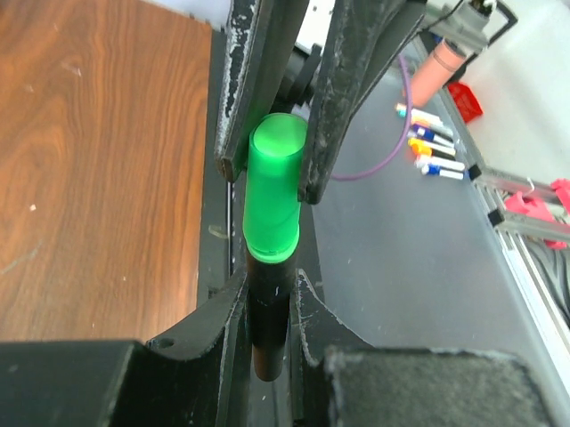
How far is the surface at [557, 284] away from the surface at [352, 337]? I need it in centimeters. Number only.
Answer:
97.7
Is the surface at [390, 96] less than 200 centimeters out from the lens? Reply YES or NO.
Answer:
YES
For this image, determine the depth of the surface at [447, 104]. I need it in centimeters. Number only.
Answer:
87.3
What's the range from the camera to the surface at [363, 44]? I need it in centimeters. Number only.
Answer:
6.8
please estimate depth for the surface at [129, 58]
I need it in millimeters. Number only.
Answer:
496
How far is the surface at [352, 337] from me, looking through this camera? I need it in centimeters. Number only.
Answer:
7.6
